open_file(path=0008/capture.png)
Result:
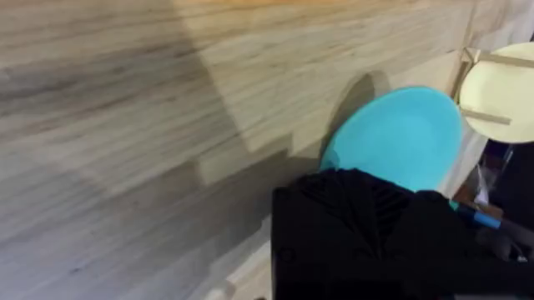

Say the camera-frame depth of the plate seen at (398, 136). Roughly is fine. 201 millimeters
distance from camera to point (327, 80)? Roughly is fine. 173 millimeters
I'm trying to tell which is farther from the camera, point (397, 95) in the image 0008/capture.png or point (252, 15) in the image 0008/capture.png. Point (397, 95) in the image 0008/capture.png
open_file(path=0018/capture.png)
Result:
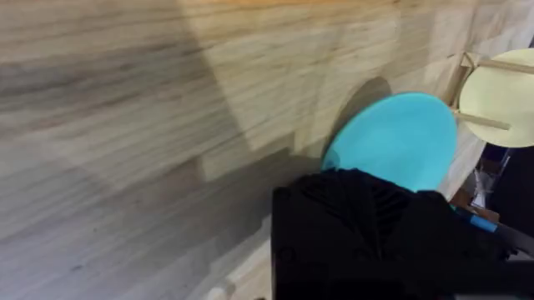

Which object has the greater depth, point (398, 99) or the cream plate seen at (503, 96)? The cream plate seen at (503, 96)
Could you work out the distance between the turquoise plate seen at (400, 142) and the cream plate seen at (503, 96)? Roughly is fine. 258 millimeters
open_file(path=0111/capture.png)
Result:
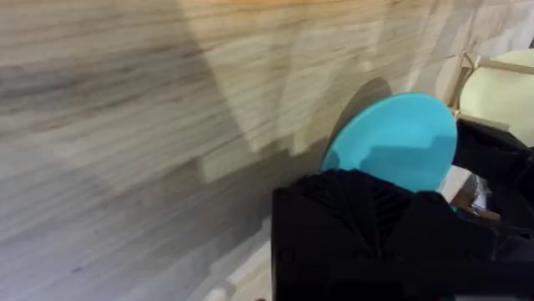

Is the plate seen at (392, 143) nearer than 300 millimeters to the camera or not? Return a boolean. True
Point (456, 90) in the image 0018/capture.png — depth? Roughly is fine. 389 millimeters
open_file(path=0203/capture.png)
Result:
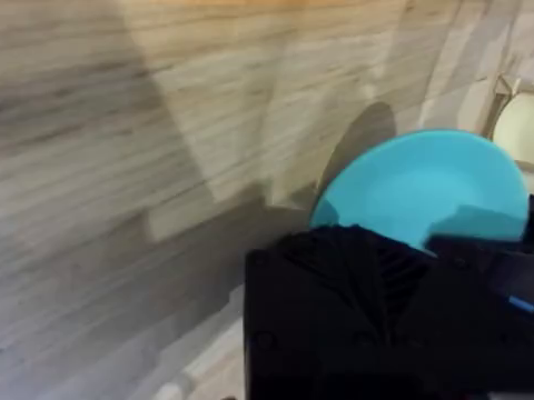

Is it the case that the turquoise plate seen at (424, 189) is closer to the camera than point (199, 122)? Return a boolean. False
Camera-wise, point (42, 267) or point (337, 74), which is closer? Point (42, 267)
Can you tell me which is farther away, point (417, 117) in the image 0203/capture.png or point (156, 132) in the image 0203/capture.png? Point (417, 117) in the image 0203/capture.png
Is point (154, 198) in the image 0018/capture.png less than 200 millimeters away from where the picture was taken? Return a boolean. True
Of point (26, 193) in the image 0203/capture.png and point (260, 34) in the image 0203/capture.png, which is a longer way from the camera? Point (260, 34) in the image 0203/capture.png
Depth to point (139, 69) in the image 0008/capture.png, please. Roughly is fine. 94 millimeters
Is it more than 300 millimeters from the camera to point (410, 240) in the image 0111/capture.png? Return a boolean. False
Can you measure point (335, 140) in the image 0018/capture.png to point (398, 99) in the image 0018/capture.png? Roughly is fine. 46 millimeters
